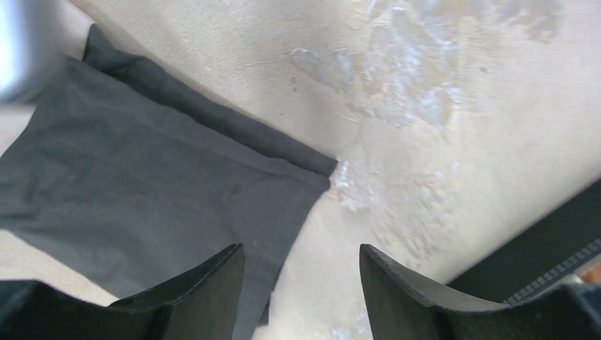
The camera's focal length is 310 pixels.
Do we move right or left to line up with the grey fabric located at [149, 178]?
Left

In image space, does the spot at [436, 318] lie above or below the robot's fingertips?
Below

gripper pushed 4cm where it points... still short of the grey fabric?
Yes

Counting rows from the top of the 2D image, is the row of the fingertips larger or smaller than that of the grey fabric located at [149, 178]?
Larger

